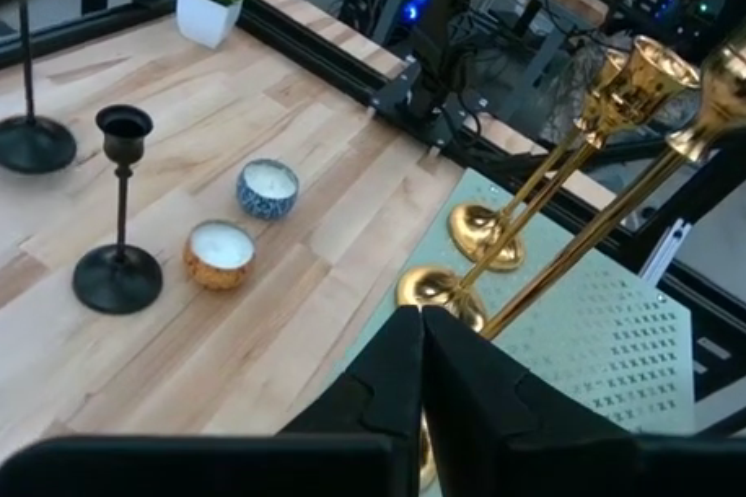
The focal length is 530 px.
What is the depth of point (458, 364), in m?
0.08
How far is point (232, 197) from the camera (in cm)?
57.7
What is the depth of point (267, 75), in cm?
77.1
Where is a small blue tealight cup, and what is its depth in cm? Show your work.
Position in the image: (267, 181)
Edges: (240, 176), (294, 203)
Span in pixels = sqrt((294 - 240)^2 + (203 - 176)^2) = 60 px
True span ≈ 6.3 cm
Depth = focal length * true span / span in pixels = 530 * 6.3 / 60 = 55.6 cm
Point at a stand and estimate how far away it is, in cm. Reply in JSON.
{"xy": [30, 144], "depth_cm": 48.4}
